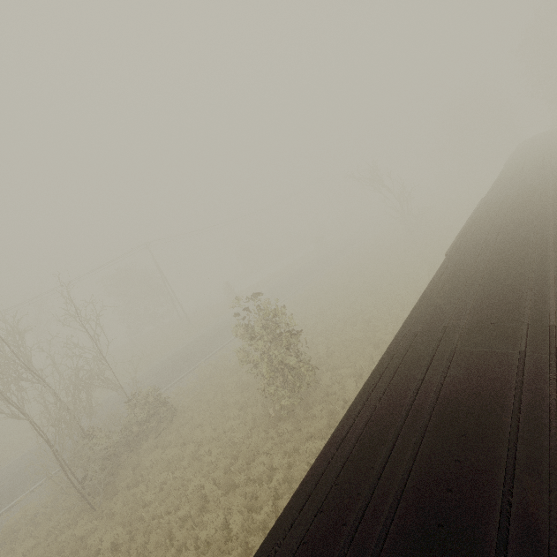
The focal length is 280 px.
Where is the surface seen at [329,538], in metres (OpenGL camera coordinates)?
(0.51, -2.62, -2.85)

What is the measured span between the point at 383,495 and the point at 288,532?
45.6 inches

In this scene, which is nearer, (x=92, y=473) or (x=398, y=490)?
(x=398, y=490)

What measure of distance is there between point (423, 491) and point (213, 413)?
585 inches

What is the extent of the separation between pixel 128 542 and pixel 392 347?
12.5 metres

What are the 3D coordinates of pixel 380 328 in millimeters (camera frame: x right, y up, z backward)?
(6075, -2994, -16806)

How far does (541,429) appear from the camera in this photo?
293cm

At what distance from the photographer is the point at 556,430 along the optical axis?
112 inches

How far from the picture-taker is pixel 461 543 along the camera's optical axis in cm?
234

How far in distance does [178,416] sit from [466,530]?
57.7 ft

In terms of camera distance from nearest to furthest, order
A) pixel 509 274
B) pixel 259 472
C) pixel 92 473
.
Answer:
pixel 509 274, pixel 259 472, pixel 92 473

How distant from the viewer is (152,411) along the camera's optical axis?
1615cm

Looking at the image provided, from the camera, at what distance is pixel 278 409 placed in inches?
491

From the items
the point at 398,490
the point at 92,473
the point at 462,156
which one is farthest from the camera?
the point at 462,156

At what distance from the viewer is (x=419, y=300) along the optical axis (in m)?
6.94

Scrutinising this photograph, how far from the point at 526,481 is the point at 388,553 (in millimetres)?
1405

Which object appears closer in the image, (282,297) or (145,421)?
(145,421)

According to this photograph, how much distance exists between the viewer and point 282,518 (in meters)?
3.38

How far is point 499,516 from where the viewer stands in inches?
94.6

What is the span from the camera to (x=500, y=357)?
3960 millimetres

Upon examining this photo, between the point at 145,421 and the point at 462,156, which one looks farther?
the point at 462,156

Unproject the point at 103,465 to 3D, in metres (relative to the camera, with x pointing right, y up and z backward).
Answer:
(-8.72, -9.32, -14.12)
